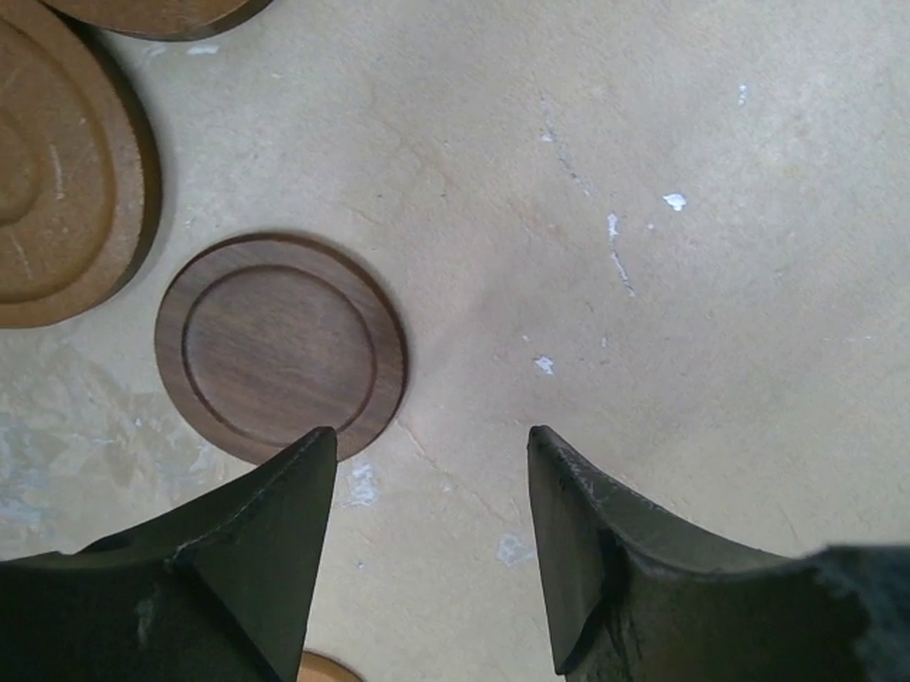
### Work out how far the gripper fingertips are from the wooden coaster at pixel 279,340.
7.7 centimeters

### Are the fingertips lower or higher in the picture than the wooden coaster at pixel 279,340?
lower

